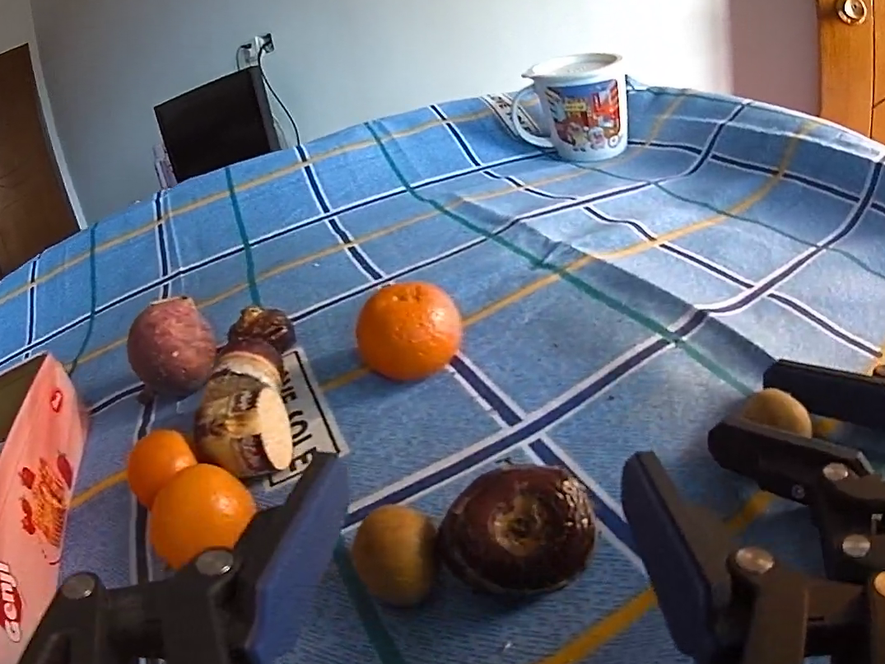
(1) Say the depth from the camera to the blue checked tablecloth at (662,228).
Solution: Approx. 31.1cm
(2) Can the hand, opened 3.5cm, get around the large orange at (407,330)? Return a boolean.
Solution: False
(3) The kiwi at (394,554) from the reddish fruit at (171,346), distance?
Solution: Approx. 16.4cm
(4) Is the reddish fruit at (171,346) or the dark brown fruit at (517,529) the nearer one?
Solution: The dark brown fruit
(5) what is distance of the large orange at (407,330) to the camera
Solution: Approx. 20.3cm
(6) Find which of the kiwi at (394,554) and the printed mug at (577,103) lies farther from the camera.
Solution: The printed mug
